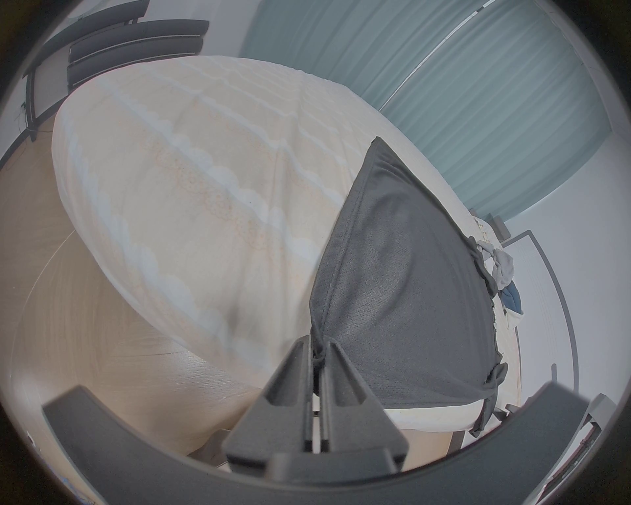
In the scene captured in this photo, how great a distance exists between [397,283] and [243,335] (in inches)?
5.29

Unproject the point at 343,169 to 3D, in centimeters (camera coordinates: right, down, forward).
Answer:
(3.6, -10.4, 19.8)

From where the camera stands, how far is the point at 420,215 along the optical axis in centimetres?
24.4

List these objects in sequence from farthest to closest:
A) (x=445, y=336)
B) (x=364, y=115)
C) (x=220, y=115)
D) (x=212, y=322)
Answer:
(x=364, y=115) > (x=445, y=336) > (x=220, y=115) > (x=212, y=322)

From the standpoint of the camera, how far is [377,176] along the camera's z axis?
0.220m

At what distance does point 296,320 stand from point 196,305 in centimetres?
5.7

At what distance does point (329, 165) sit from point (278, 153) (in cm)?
6.5

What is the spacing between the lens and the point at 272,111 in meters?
0.185

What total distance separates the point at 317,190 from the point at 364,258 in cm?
7.5

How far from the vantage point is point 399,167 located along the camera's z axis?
0.922 ft

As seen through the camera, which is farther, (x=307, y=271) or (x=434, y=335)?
(x=434, y=335)

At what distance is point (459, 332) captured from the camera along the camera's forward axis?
0.181 meters

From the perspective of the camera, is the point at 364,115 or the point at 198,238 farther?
the point at 364,115

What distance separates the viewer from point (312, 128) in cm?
21.4

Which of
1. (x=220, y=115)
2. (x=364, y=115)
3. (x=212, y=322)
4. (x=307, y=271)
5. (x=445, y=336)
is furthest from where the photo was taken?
(x=364, y=115)

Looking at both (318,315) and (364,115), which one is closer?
(318,315)

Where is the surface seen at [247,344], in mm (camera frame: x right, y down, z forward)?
(-38, 51, 85)

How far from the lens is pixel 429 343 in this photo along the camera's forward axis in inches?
5.64

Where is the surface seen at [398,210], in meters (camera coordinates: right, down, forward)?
(0.110, -0.056, 0.207)

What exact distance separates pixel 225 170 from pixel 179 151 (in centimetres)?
4.2

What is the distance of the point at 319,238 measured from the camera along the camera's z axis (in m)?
0.128

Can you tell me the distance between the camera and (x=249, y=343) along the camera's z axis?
0.085 m

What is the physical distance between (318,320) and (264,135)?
17.8 centimetres
